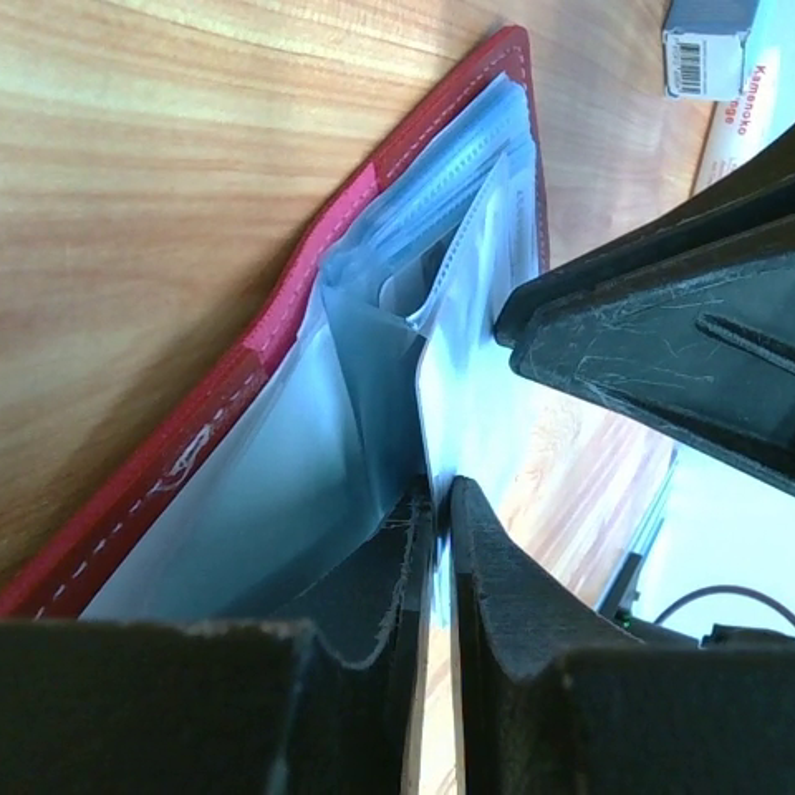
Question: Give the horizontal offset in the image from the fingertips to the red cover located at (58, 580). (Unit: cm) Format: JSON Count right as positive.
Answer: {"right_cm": -4}

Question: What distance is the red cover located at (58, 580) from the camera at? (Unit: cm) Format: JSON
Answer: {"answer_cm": 8}

